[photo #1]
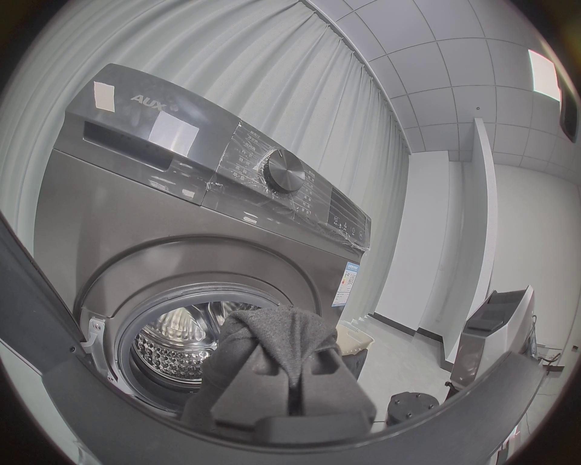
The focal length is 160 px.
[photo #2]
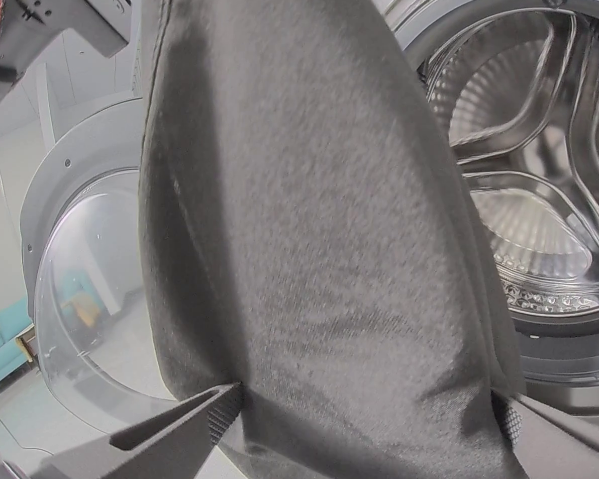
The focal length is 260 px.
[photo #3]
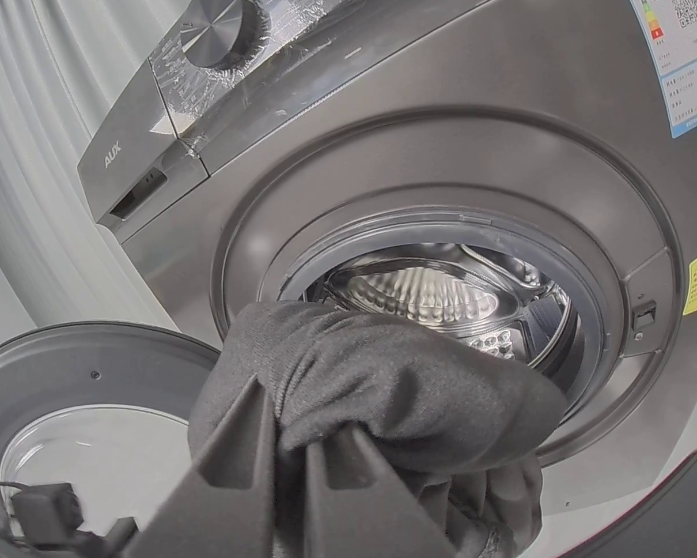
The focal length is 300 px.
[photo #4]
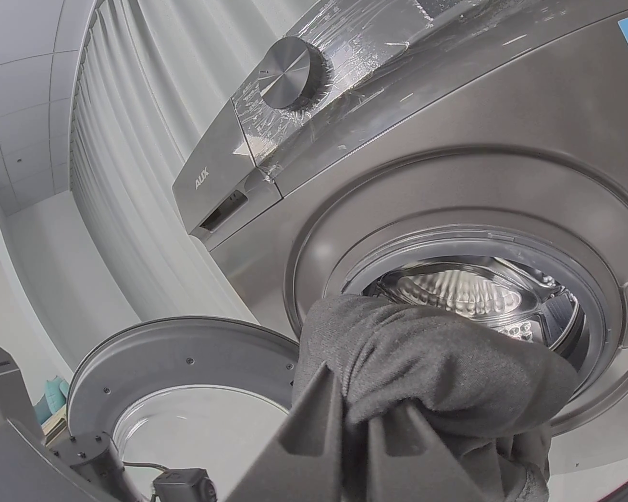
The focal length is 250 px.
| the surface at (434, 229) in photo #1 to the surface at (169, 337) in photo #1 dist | 10 feet |
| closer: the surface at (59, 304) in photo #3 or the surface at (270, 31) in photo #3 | the surface at (270, 31) in photo #3 |
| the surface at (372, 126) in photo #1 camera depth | 5 feet |
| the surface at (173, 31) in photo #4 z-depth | 3 feet |
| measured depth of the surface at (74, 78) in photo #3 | 2 feet |
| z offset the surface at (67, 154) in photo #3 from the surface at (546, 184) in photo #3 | 2 feet |
